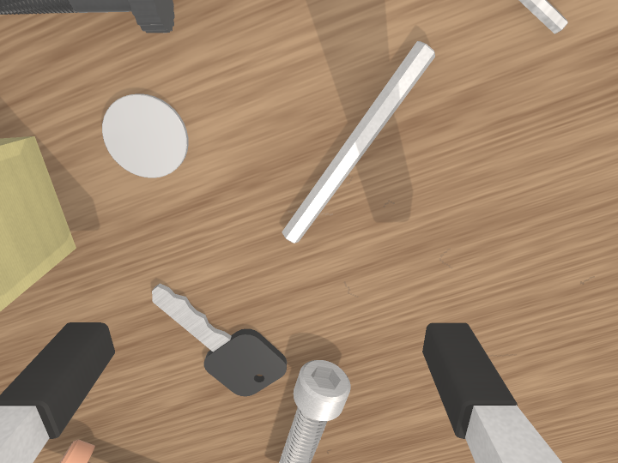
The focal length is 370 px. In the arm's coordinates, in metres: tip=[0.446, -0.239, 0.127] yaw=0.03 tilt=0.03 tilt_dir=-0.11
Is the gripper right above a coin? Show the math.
Coin: at (145, 135)
Where the gripper would land: (275, 275)
Error right in the picture ≈ -0.033 m
Error up in the picture ≈ 0.046 m
Picture right, in the arm's axes = (cos(yaw), sin(yaw)) = (cos(0.03), sin(0.03)) = (1.000, 0.030)
Picture up, in the arm's axes = (-sin(yaw), cos(yaw)) = (-0.030, 1.000)
Move = error right · picture right + error up · picture up = -0.033 · (1.000, 0.030) + 0.046 · (-0.030, 1.000) = (-0.034, 0.045) m
Goal = tip + move = (0.446, -0.239) + (-0.034, 0.045) = (0.412, -0.194) m
Length of the move = √((-0.034)² + 0.045²) = 0.056 m
Lined up (within 0.02 m)? 0.056 ≥ 0.02, so no
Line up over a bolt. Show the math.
Bolt: at (314, 407)
Where the gripper would land: (275, 275)
Error right in the picture ≈ 0.012 m
Error up in the picture ≈ -0.039 m
Picture right, in the arm's axes = (cos(yaw), sin(yaw)) = (cos(0.03), sin(0.03)) = (1.000, 0.030)
Picture up, in the arm's axes = (-sin(yaw), cos(yaw)) = (-0.030, 1.000)
Move = error right · picture right + error up · picture up = 0.012 · (1.000, 0.030) + (-0.039) · (-0.030, 1.000) = (0.013, -0.039) m
Goal = tip + move = (0.446, -0.239) + (0.013, -0.039) = (0.459, -0.278) m
Length of the move = √(0.013² + (-0.039)²) = 0.041 m
Lined up before moving (within 0.02 m)? 0.041 ≥ 0.02, so no
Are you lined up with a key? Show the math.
Key: at (227, 350)
Where the gripper would land: (275, 275)
Error right in the picture ≈ -0.018 m
Error up in the picture ≈ -0.027 m
Picture right, in the arm's axes = (cos(yaw), sin(yaw)) = (cos(0.03), sin(0.03)) = (1.000, 0.030)
Picture up, in the arm's axes = (-sin(yaw), cos(yaw)) = (-0.030, 1.000)
Move = error right · picture right + error up · picture up = -0.018 · (1.000, 0.030) + (-0.027) · (-0.030, 1.000) = (-0.017, -0.028) m
Goal = tip + move = (0.446, -0.239) + (-0.017, -0.028) = (0.429, -0.267) m
Length of the move = √((-0.017)² + (-0.028)²) = 0.033 m
Lined up (within 0.02 m)? 0.033 ≥ 0.02, so no
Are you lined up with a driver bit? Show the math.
Driver bit: at (360, 139)
Where the gripper would land: (275, 275)
Error right in the picture ≈ 0.024 m
Error up in the picture ≈ 0.045 m
Picture right, in the arm's axes = (cos(yaw), sin(yaw)) = (cos(0.03), sin(0.03)) = (1.000, 0.030)
Picture up, in the arm's axes = (-sin(yaw), cos(yaw)) = (-0.030, 1.000)
Move = error right · picture right + error up · picture up = 0.024 · (1.000, 0.030) + 0.045 · (-0.030, 1.000) = (0.023, 0.046) m
Goal = tip + move = (0.446, -0.239) + (0.023, 0.046) = (0.469, -0.193) m
Length of the move = √(0.023² + 0.046²) = 0.051 m
Lined up (within 0.02 m)? 0.051 ≥ 0.02, so no
